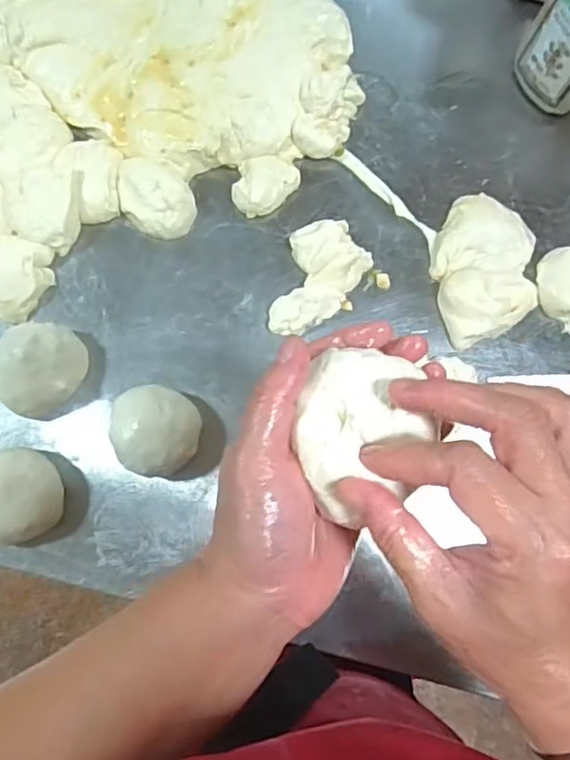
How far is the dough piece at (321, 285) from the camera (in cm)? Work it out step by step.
Opposite edges: (348, 226), (271, 332)
Actual size ≈ 11.9 cm
Apparent size = √((348 − 271)² + (332 − 226)²) = 131 px
Focal length ≈ 610 px
Distance = focal length × actual size / apparent size = 610 × 11.9 / 131 = 55.4 cm
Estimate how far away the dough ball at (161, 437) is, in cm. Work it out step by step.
Opposite edges: (109, 429), (202, 429)
Actual size ≈ 7.9 cm
Apparent size = 202 − 109 = 93 px
Distance = focal length × actual size / apparent size = 610 × 7.9 / 93 = 51.8 cm
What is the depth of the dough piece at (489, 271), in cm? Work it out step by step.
Opposite edges: (468, 195), (468, 348)
Actual size ≈ 13.7 cm
Apparent size = 348 − 195 = 153 px
Distance = focal length × actual size / apparent size = 610 × 13.7 / 153 = 54.6 cm
